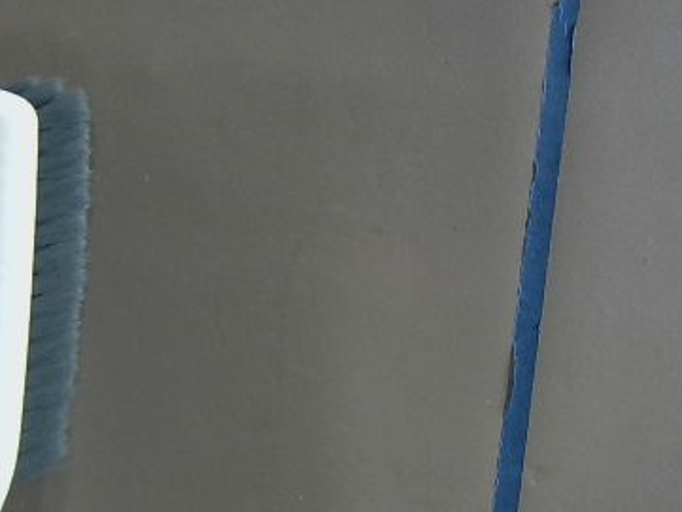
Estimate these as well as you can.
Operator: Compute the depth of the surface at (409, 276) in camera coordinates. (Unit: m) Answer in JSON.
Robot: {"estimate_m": 0.337}
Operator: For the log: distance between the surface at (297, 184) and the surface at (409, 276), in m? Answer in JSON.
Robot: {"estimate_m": 0.056}
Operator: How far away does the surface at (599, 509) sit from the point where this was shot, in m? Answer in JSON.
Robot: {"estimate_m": 0.336}
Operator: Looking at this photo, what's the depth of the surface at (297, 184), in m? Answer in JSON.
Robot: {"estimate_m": 0.339}
